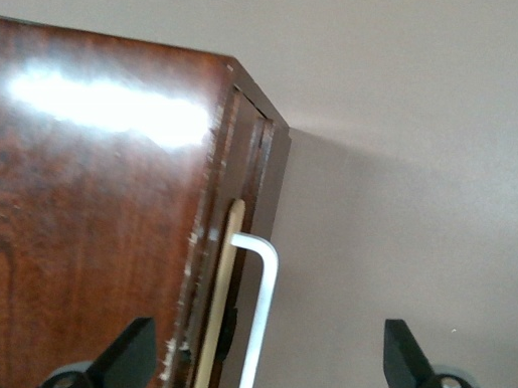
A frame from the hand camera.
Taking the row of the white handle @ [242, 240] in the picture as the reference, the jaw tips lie below it.
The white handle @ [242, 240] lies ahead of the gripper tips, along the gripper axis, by 7 cm.
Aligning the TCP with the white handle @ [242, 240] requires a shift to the left.
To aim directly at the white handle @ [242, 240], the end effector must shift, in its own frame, up.
